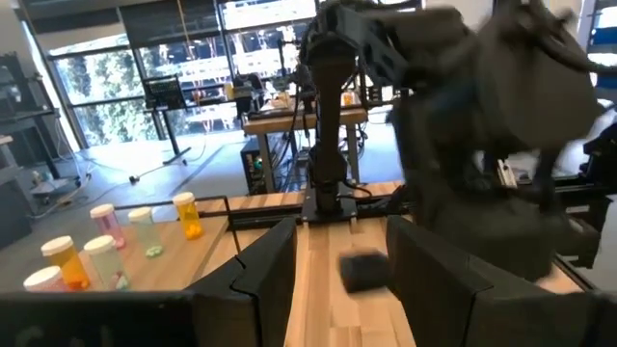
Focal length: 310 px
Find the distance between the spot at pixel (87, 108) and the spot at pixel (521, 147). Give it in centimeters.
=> 548.4 cm
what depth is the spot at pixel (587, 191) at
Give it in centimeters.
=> 66.5 cm
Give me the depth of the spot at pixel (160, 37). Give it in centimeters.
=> 415.1 cm
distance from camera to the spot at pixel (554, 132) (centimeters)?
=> 15.2 cm
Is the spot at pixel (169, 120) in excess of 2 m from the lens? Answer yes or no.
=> yes
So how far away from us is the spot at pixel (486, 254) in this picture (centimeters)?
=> 17.5 cm
